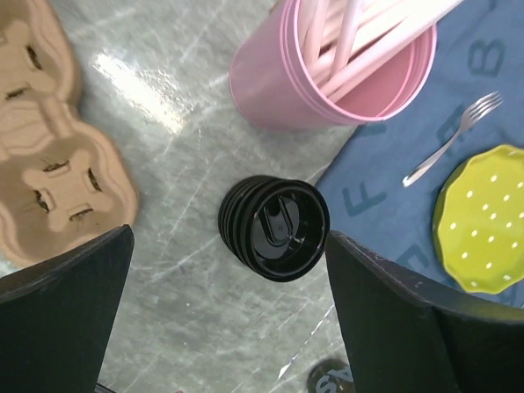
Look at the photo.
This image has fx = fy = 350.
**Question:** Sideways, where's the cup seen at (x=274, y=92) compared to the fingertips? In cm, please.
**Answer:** 2.9 right

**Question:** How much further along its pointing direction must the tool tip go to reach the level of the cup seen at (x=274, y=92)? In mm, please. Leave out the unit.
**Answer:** 145

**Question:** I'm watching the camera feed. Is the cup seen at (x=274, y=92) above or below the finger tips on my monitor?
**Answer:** above

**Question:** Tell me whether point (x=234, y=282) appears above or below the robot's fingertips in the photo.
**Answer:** below

